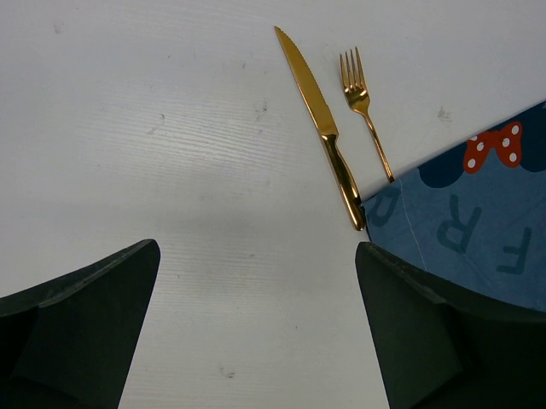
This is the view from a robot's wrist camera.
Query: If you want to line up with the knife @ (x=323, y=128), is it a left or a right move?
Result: right
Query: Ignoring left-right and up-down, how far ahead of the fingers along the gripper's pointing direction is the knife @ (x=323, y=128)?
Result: 19 centimeters
